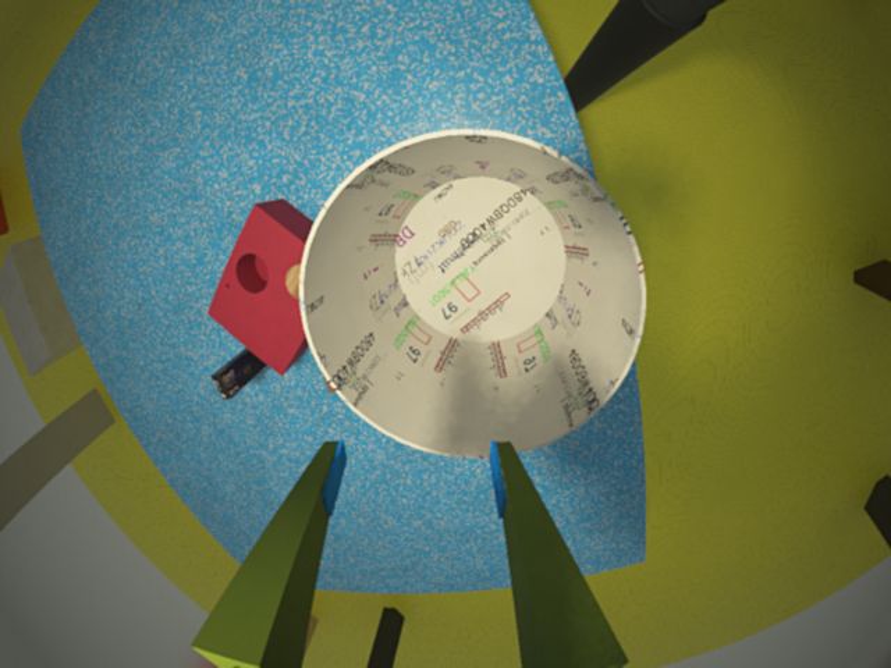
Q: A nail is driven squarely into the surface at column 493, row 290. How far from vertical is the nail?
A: 0°
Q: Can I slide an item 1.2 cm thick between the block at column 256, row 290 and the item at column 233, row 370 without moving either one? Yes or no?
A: yes
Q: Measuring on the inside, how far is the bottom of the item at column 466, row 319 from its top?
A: 16.9 cm
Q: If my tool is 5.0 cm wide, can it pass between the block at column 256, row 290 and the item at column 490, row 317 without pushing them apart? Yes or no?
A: no
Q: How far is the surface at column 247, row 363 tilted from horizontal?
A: 90°
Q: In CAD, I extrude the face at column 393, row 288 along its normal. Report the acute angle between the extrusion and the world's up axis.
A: 77°
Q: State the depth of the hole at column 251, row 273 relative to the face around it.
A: 4.2 cm
